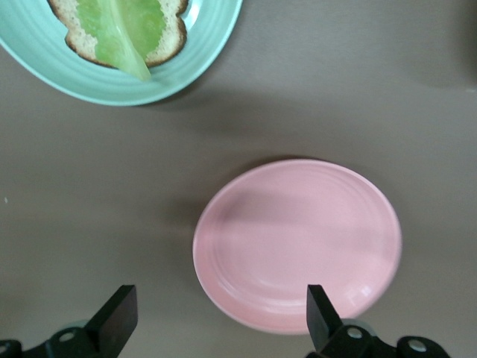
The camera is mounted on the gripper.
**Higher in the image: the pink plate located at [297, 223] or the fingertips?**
the pink plate located at [297, 223]

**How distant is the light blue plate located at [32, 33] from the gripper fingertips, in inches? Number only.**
9.5

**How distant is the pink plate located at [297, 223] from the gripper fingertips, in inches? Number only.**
5.8

